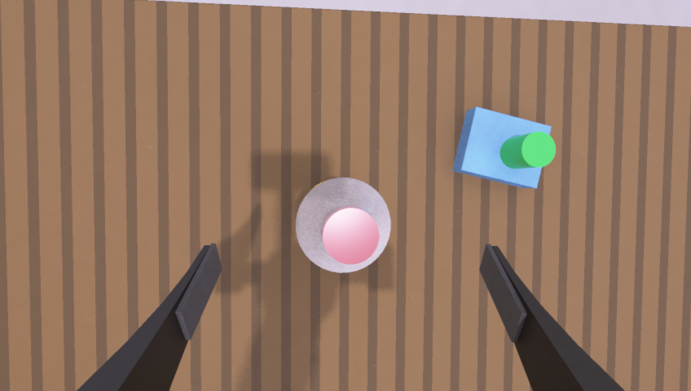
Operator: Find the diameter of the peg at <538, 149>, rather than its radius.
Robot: 3.1 cm
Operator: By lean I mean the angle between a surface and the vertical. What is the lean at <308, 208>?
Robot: 30 degrees
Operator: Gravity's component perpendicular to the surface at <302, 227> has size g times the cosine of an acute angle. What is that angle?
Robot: 60 degrees
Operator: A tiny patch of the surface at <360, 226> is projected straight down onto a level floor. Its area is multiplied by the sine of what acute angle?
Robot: 90 degrees
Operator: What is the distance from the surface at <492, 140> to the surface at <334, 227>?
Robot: 22.2 cm
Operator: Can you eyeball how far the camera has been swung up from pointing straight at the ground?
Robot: 5 degrees
